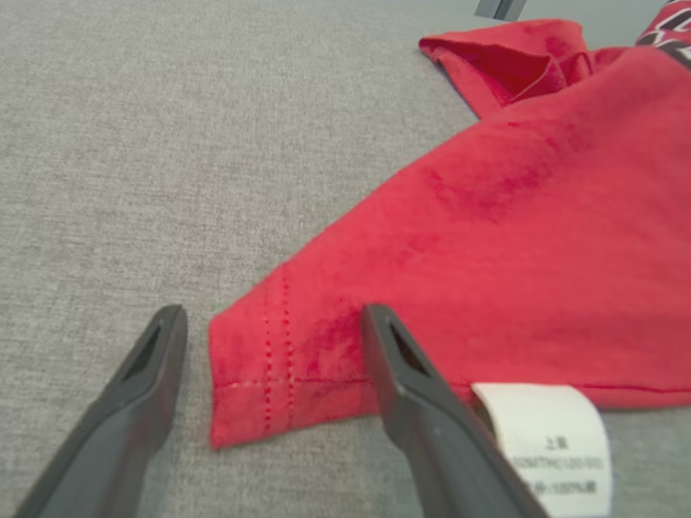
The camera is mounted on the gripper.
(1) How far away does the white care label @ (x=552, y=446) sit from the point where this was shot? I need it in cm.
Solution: 9.8 centimeters, roughly.
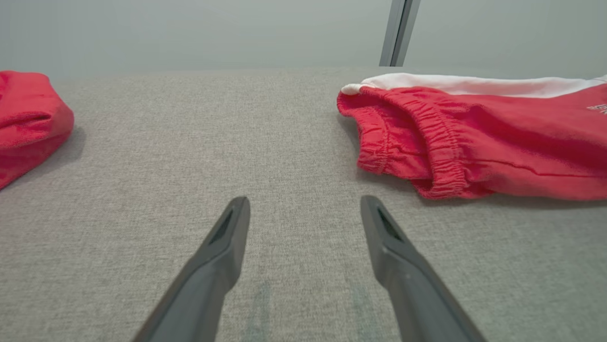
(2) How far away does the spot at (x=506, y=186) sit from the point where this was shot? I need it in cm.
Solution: 16.5 centimeters, roughly.
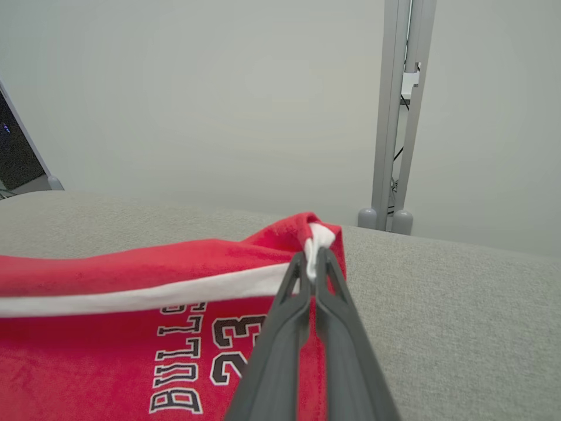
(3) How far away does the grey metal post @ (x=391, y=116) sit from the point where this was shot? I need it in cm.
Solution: 49.5 centimeters, roughly.
